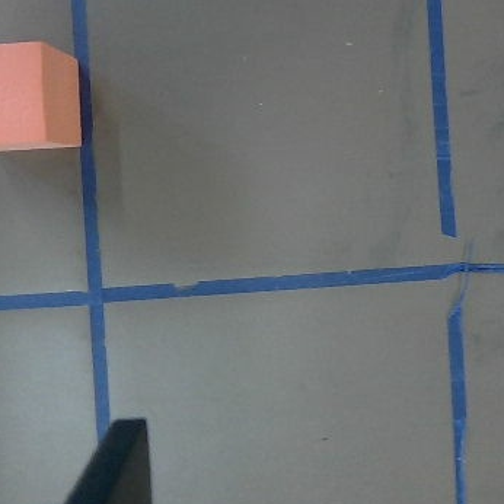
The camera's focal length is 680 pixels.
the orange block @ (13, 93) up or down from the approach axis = up
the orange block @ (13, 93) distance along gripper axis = 0.256 meters
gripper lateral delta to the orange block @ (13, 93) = left 0.187 meters
